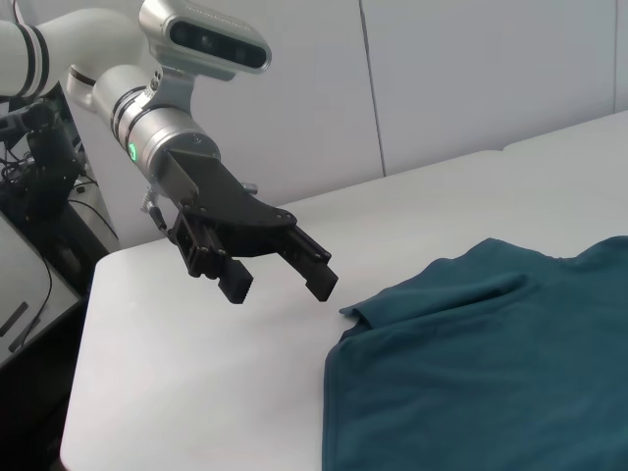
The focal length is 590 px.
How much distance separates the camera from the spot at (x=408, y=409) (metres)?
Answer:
0.441 m
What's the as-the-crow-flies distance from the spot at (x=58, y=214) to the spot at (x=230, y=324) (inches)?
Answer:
48.2 in
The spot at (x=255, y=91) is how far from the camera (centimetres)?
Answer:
80.2 cm
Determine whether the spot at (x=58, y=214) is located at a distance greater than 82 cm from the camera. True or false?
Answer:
true
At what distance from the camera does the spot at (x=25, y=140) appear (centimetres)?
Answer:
146.1 cm
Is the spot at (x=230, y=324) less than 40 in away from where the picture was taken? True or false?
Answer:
true
